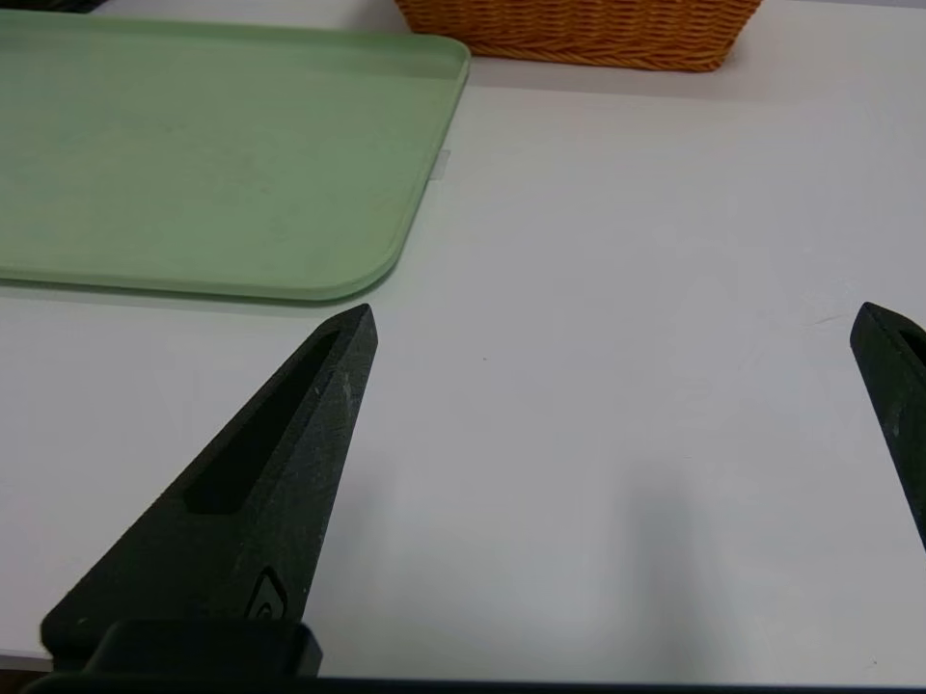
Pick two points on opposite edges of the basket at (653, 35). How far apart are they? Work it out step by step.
Real span ≈ 20.4 cm
Opposite edges: (442, 35), (737, 35)
Span in pixels = 737 - 442 = 295 px
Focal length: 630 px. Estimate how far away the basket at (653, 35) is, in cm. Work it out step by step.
Distance = focal length · real span / span in pixels = 630 · 20.4 / 295 = 43.6 cm
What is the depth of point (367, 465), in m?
0.223
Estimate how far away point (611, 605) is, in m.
0.192
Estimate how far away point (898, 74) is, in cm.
45.7
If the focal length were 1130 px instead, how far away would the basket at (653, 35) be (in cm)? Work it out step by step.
Distance = focal length · real span / span in pixels = 1130 · 20.4 / 295 = 78.1 cm
